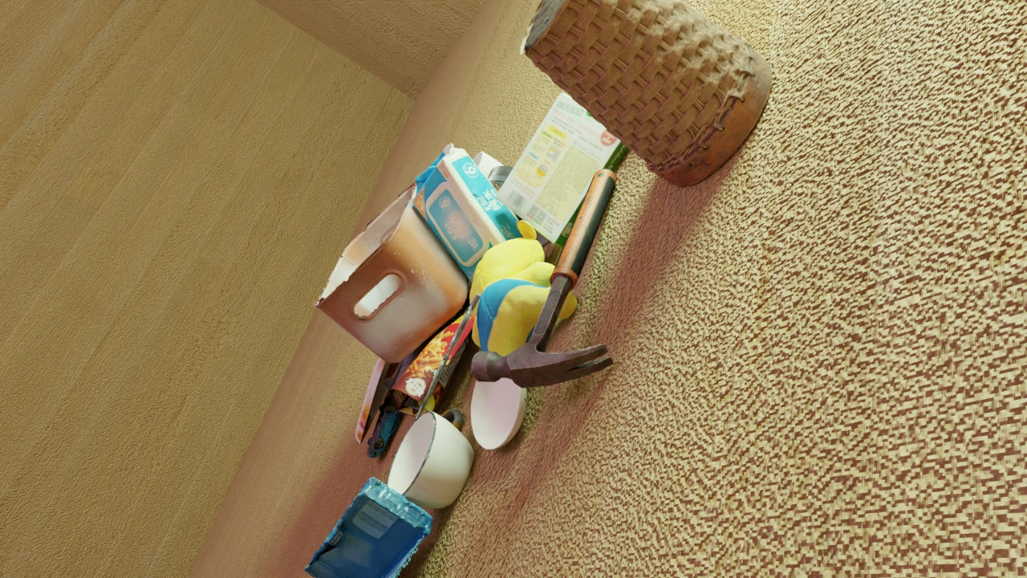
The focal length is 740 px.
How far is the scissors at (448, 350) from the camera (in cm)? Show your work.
Edge pixels: (476, 296), (415, 419)
Physical size parallel to the image plane ≈ 16.5 cm
Size in the image = √((476 − 415)² + (419 − 296)²) = 137 px
Depth = focal length × physical size / size in the image = 740 × 16.5 / 137 = 89.1 cm
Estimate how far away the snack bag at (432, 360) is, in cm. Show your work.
Edge pixels: (473, 323), (399, 410)
Physical size parallel to the image plane ≈ 16.6 cm
Size in the image = √((473 − 399)² + (410 − 323)²) = 114 px
Depth = focal length × physical size / size in the image = 740 × 16.6 / 114 = 107.8 cm
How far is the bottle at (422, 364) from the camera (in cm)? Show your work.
Edge pixels: (458, 317), (415, 400)
Physical size parallel to the image plane ≈ 14.9 cm
Size in the image = √((458 − 415)² + (400 − 317)²) = 93 px
Depth = focal length × physical size / size in the image = 740 × 14.9 / 93 = 118.6 cm
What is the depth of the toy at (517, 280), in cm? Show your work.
Edge pixels: (523, 221), (493, 352)
Physical size parallel to the image plane ≈ 16.7 cm
Size in the image = √((523 − 493)² + (352 − 221)²) = 134 px
Depth = focal length × physical size / size in the image = 740 × 16.7 / 134 = 92.2 cm
